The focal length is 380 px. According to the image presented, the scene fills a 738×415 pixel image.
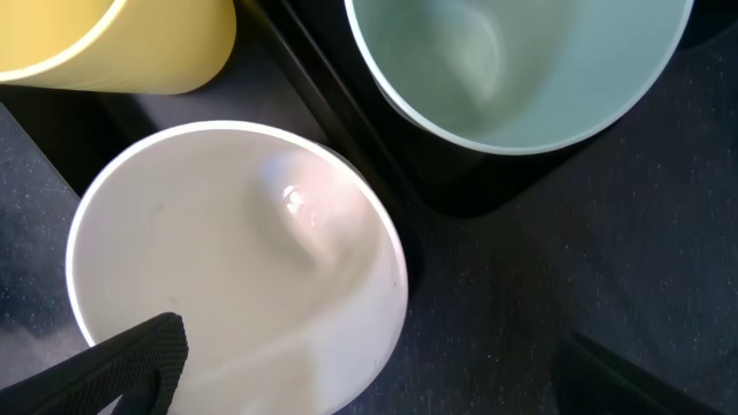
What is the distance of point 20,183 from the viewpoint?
0.524 feet

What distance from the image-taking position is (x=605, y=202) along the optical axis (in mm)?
164

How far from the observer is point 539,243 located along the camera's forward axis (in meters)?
0.167

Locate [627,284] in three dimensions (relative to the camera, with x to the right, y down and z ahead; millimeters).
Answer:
(119, 33, 171)

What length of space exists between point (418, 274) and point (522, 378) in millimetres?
72

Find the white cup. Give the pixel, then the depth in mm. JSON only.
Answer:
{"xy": [231, 265], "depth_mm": 147}

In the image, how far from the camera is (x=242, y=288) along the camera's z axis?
0.484ft

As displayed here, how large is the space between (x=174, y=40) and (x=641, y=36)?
0.381 feet

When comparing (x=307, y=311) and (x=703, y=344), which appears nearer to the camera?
(x=307, y=311)

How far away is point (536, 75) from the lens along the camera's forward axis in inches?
5.18

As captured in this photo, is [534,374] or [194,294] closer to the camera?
[194,294]

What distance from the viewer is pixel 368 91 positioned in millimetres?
156

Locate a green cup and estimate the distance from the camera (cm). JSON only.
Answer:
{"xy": [506, 69], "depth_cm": 14.9}

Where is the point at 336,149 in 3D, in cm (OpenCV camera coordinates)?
(-1.3, -2.6, 15.9)

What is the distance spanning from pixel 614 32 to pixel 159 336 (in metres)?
0.133

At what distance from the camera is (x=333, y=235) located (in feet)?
0.517

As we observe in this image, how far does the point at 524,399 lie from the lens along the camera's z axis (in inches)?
7.03

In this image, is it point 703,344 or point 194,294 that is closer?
point 194,294

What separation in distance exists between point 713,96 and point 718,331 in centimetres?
10.8
